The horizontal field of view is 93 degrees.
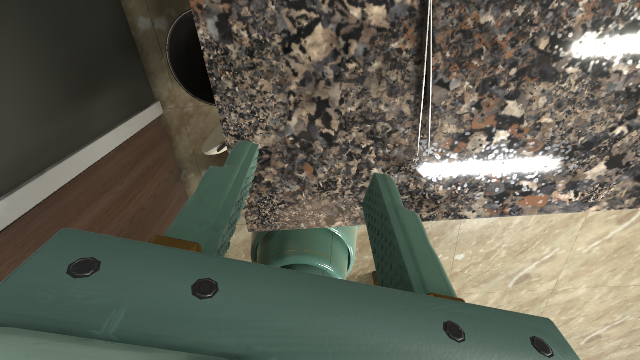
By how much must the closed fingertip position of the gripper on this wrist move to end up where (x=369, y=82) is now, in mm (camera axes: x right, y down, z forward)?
(49, -87, 129)

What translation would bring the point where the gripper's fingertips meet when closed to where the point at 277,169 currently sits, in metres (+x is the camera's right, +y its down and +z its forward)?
(-0.042, -0.009, 0.176)

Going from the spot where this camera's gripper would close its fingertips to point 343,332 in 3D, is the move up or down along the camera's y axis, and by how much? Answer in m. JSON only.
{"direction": "down", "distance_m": 0.030}

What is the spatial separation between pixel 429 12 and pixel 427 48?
28 millimetres

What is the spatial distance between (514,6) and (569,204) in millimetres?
234

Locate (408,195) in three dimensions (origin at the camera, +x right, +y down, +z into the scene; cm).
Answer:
(10.0, 1.7, 34.5)

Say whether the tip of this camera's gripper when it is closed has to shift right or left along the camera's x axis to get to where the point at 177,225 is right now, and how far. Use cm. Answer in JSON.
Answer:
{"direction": "left", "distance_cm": 3.6}

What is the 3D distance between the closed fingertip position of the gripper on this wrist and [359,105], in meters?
0.162

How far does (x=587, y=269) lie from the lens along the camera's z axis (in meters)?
1.676

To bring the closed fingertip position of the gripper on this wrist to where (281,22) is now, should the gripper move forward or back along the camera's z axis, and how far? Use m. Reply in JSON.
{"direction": "forward", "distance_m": 0.105}

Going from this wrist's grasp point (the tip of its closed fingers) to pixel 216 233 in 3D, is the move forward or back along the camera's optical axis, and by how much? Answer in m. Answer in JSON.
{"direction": "back", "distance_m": 0.065}

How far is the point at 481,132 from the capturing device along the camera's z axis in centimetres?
30.6

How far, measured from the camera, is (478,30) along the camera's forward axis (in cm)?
26.0

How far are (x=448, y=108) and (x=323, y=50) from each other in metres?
0.131

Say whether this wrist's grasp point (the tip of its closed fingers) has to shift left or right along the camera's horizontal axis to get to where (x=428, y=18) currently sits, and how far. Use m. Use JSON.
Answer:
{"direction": "right", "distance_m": 0.091}

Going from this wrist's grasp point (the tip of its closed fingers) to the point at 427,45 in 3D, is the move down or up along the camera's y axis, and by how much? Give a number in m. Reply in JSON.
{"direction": "up", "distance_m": 0.114}

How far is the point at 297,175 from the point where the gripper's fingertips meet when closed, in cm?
18.1

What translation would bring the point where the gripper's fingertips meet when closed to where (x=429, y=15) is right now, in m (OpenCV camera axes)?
(0.092, -0.131, 0.096)

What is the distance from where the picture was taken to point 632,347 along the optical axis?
80.50 inches

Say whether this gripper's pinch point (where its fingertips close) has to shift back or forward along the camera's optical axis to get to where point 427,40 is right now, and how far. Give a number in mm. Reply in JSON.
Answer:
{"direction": "forward", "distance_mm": 110}
